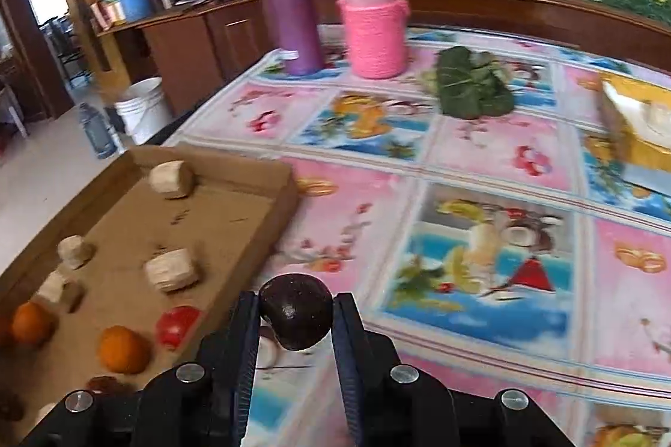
(1) I want to know how far the cardboard tray at 241,205 is from the dark round fruit at 295,302. (in millimetres) No need to be exact.
Solution: Roughly 201 millimetres
(2) From this photo, how wide is the dark round fruit at 295,302, in millimetres? No need to be exact.
Solution: Roughly 23 millimetres
(3) Which one's nearer, the dark round fruit at 295,302 or the cardboard tray at 241,205?
Solution: The dark round fruit
